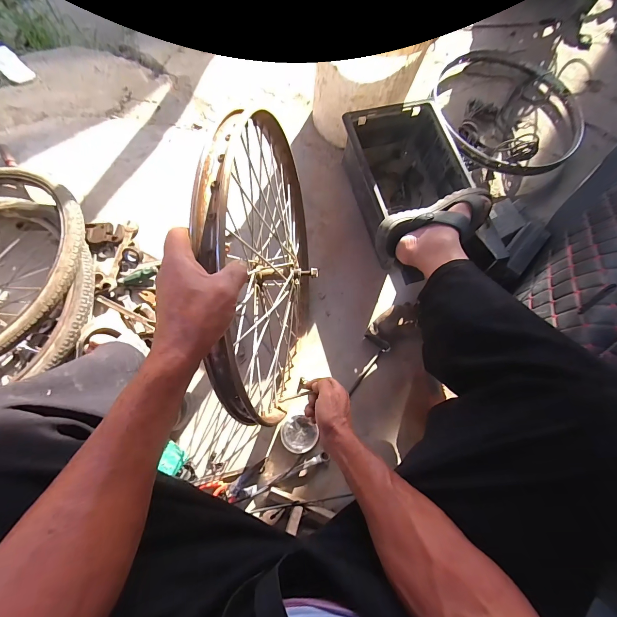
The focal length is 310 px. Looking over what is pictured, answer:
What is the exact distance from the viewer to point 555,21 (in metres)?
1.187

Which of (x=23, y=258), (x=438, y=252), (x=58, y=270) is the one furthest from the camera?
(x=23, y=258)

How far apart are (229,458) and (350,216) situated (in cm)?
71.9

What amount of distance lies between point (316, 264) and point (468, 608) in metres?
0.703

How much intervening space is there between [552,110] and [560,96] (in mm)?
55

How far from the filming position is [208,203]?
329 mm

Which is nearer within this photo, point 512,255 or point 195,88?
point 512,255

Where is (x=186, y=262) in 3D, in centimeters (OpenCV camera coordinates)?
(-11.4, -4.3, 28.9)

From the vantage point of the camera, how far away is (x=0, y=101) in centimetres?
96.2

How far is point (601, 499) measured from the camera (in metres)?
0.319

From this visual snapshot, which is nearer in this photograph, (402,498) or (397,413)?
(402,498)

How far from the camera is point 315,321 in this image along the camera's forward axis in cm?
80.0

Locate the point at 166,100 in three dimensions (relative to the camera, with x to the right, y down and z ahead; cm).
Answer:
(-46.4, -67.7, 100.8)

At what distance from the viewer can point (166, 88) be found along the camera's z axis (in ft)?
3.360

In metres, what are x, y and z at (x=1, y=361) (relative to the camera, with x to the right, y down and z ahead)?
(-0.699, 0.120, 0.704)

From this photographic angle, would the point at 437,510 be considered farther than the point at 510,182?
No

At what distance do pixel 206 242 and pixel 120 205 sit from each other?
28.02 inches

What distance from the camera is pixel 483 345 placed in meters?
0.454

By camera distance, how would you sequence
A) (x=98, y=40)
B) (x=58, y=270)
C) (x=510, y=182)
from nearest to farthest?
(x=58, y=270)
(x=510, y=182)
(x=98, y=40)

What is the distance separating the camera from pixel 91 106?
3.246 feet

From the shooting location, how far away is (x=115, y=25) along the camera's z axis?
125.6cm

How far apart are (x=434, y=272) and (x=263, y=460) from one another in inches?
21.44

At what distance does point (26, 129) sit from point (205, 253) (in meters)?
1.074
